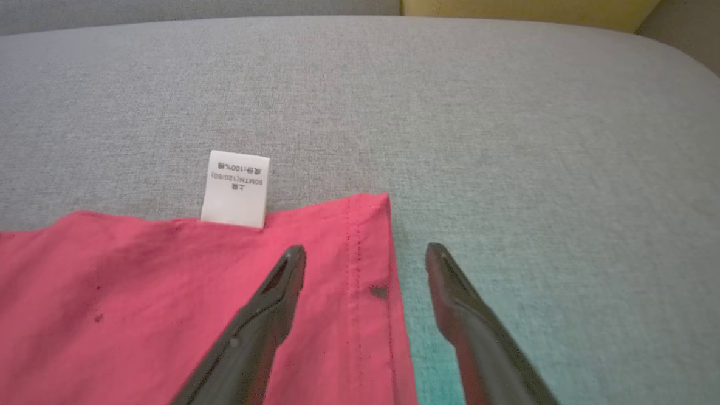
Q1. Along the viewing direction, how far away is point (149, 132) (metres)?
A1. 0.188 metres

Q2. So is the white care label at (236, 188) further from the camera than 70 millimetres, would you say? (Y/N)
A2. Y

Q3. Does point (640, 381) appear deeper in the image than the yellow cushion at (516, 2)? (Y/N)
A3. N

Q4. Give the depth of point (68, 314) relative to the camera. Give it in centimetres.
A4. 11.4 centimetres

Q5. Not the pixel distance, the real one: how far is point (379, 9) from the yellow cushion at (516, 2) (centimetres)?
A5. 16.2 centimetres

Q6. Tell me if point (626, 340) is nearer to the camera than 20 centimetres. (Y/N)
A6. Y

